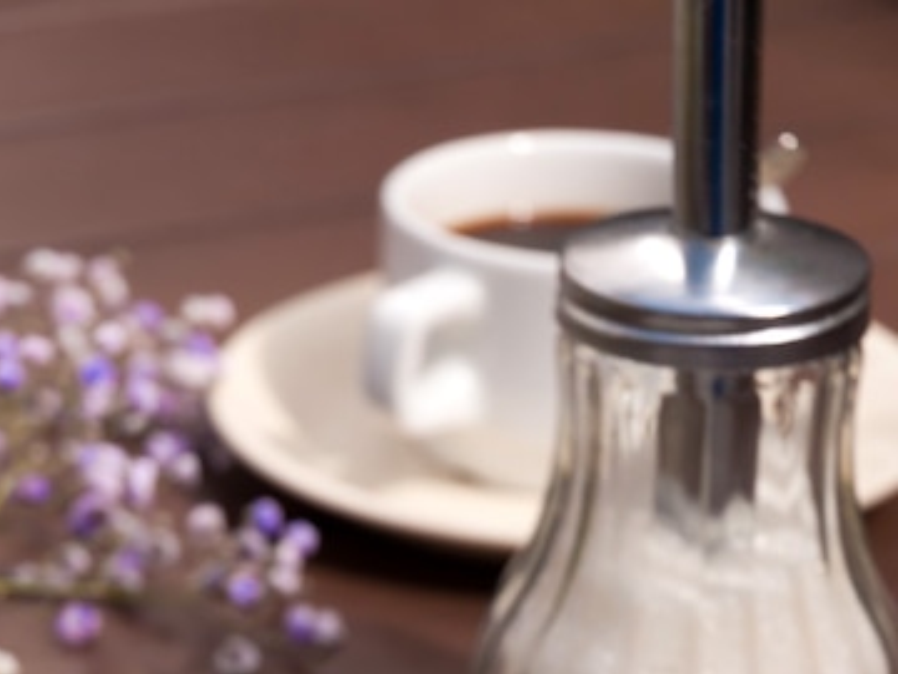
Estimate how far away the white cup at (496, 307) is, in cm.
94.2
